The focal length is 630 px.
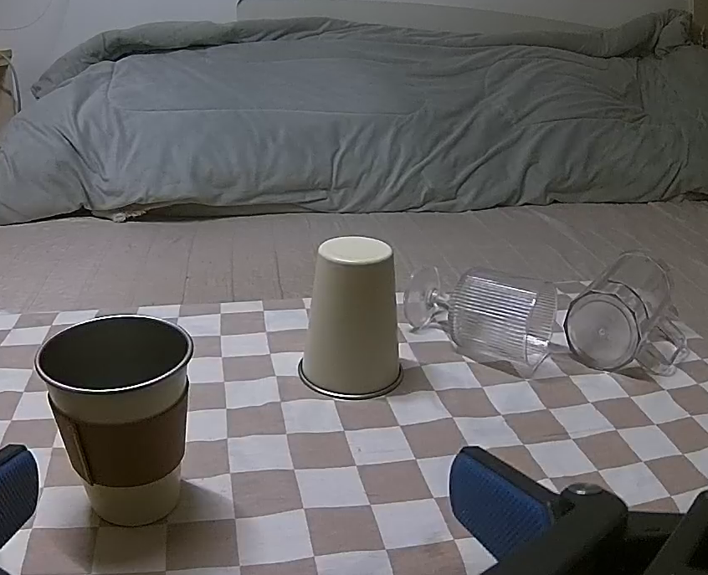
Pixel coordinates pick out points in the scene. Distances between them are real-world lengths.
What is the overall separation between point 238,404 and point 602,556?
384mm

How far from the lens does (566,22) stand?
156.7 cm

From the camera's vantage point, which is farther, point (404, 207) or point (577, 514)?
point (404, 207)

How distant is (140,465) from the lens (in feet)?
0.993

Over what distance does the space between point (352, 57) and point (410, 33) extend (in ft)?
0.691

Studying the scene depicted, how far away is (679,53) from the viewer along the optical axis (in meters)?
1.555

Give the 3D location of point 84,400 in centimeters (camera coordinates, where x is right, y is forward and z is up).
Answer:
(-12.8, 27.5, -5.4)

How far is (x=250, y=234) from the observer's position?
105.1 cm

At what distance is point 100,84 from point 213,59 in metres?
0.252

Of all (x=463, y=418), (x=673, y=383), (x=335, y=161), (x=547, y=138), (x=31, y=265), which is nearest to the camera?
(x=463, y=418)

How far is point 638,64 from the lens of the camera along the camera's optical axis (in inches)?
61.58

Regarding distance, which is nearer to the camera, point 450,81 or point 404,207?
point 404,207

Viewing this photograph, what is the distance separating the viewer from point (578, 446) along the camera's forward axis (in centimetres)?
41.6

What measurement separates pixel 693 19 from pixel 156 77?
1.588m

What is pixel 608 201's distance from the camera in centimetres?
129.6

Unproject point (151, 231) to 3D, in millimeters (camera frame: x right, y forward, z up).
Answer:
(-345, 1031, 98)

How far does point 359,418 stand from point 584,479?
0.166 metres

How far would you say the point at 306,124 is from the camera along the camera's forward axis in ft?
3.807

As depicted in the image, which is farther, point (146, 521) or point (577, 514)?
point (146, 521)

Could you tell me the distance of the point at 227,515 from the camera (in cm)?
34.0

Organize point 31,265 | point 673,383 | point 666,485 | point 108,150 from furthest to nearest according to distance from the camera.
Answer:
1. point 108,150
2. point 31,265
3. point 673,383
4. point 666,485

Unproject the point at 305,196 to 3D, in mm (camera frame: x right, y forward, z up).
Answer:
(-88, 1156, 170)

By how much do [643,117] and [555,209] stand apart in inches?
16.69
